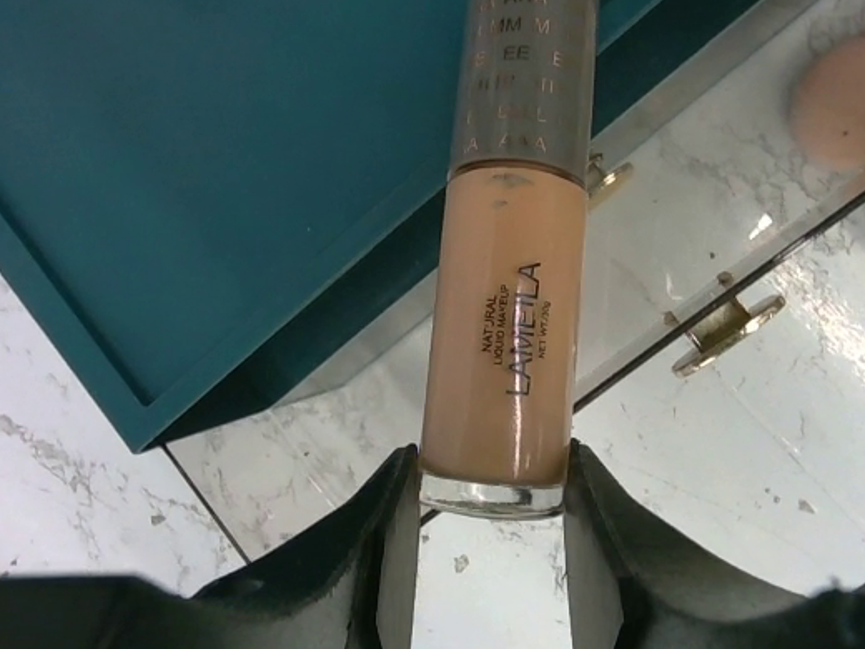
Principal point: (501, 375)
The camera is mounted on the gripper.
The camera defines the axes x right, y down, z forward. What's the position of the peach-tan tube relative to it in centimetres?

0.2, -2.7, 13.0

